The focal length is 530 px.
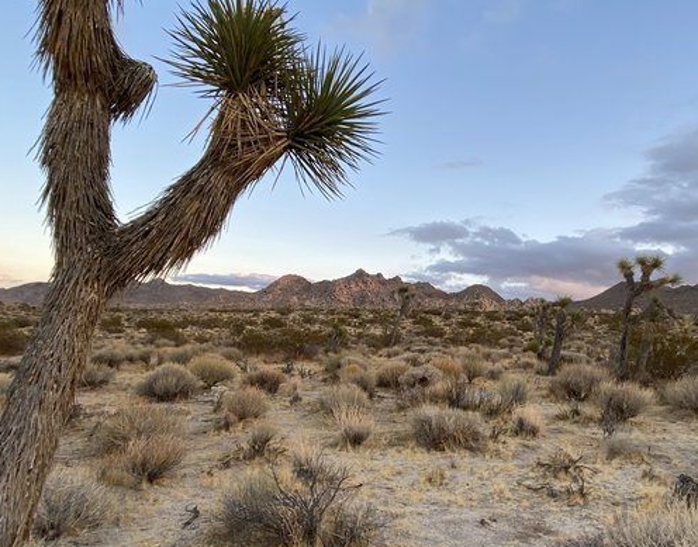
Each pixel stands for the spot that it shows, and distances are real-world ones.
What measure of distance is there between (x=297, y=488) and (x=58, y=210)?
3.95 metres

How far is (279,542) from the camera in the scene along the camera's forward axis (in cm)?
481

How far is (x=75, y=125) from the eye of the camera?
337 centimetres

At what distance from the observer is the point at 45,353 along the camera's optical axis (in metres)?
3.07

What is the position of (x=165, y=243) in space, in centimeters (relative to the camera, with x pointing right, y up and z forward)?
(-107, 16, 324)

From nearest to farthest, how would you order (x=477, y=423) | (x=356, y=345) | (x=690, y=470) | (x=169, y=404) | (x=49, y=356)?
(x=49, y=356), (x=690, y=470), (x=477, y=423), (x=169, y=404), (x=356, y=345)

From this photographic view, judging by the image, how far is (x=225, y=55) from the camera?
143 inches

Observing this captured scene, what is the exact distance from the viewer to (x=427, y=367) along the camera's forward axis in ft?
50.2

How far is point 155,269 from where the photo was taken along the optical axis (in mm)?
3323

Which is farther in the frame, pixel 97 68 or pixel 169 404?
pixel 169 404

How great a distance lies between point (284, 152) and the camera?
3745 millimetres

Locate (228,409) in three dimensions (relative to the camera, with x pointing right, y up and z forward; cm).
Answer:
(-227, -264, 1021)

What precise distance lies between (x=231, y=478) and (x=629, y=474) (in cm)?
546

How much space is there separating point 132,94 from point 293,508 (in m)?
3.73

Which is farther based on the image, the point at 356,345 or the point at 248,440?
the point at 356,345

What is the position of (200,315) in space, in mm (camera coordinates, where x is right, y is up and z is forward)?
(-12968, -3896, 47858)

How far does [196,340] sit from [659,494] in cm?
2181

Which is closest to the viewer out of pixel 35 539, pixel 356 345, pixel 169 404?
pixel 35 539

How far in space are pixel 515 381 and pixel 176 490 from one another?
26.1ft

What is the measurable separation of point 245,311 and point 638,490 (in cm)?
5998

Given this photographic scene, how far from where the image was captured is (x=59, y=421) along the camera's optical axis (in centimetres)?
308

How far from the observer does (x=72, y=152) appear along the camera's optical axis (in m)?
3.32

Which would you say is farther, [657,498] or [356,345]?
[356,345]
